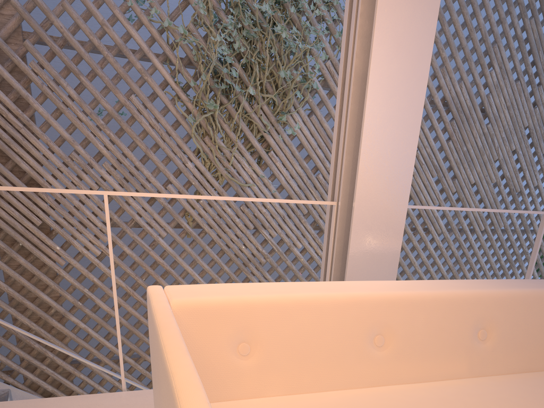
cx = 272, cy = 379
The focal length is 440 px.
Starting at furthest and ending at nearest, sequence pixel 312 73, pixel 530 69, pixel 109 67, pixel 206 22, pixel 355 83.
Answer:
pixel 109 67 → pixel 530 69 → pixel 312 73 → pixel 206 22 → pixel 355 83

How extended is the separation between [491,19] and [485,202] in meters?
1.07

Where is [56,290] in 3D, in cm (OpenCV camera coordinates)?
(-112, -47, 228)

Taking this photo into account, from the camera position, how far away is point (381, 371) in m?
0.76

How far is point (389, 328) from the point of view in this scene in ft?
2.49

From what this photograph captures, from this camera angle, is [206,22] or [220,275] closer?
[206,22]

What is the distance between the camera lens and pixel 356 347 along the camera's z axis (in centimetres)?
74

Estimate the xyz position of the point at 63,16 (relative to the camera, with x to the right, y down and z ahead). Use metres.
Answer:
(-1.43, -2.49, 3.00)

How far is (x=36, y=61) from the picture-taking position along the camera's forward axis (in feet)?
10.0

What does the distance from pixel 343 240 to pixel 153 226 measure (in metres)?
1.52

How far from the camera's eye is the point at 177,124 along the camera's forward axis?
226cm

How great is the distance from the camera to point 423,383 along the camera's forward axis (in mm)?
771

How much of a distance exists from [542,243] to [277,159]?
8.16ft

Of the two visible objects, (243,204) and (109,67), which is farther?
(109,67)

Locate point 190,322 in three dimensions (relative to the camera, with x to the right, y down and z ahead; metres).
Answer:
(-0.12, -0.09, 0.66)

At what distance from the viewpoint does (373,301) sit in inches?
29.4

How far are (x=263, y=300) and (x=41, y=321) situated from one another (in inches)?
81.8

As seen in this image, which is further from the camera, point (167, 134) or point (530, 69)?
point (530, 69)

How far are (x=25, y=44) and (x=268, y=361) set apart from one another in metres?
2.10

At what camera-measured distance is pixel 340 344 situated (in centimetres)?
73

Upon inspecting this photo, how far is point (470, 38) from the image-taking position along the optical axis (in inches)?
108

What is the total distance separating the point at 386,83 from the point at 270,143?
5.35 ft

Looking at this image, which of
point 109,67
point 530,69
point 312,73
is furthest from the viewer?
point 109,67
